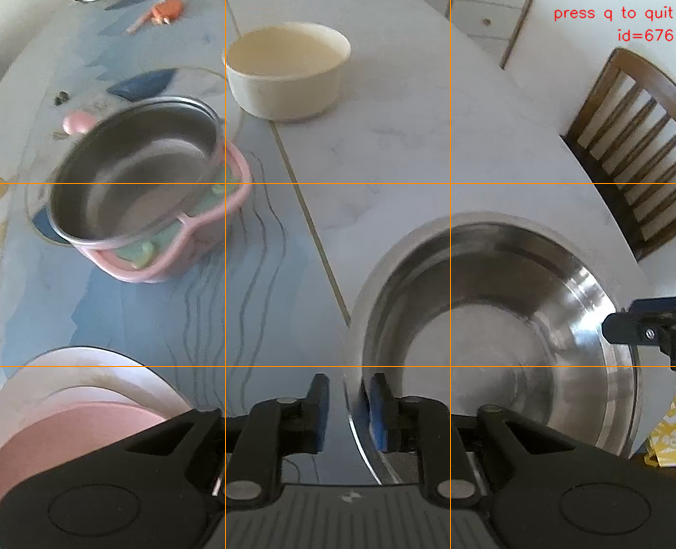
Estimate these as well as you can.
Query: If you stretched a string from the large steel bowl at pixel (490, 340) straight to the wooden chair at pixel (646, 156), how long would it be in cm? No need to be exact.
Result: 91 centimetres
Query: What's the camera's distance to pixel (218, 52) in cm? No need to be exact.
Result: 37 centimetres
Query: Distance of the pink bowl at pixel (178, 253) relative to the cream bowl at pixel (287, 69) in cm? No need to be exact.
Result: 25 centimetres
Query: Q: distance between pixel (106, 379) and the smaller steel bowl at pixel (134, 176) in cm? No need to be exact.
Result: 15 centimetres
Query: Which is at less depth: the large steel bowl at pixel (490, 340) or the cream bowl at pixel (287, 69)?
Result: The large steel bowl
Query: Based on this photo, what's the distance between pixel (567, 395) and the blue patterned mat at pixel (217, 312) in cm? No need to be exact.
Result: 23 centimetres
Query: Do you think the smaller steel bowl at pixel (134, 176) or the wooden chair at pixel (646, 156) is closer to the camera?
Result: The smaller steel bowl
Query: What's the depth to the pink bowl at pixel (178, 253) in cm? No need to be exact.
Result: 18 centimetres
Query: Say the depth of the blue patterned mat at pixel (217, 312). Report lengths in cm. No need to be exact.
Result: 23 centimetres
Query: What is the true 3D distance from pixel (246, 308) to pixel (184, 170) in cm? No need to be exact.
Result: 11 centimetres
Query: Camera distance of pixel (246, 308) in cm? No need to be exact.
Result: 23 centimetres
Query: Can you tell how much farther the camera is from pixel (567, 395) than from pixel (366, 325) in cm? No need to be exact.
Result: 3 centimetres
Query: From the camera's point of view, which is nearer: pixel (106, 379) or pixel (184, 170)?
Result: Pixel (106, 379)
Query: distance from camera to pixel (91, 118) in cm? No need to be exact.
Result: 22 centimetres
